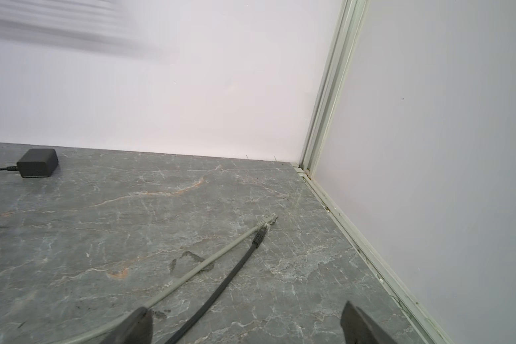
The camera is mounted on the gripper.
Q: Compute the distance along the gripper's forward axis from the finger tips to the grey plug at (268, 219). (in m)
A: 0.221 meters.
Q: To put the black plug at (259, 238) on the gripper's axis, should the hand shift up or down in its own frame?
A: Down.
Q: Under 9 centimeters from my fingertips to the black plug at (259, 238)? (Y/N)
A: N.
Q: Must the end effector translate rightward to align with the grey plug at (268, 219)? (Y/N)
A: Y.
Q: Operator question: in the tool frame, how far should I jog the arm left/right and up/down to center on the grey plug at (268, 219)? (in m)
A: Right: 0.035 meters, down: 0.100 meters.
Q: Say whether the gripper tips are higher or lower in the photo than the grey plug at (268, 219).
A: Lower.
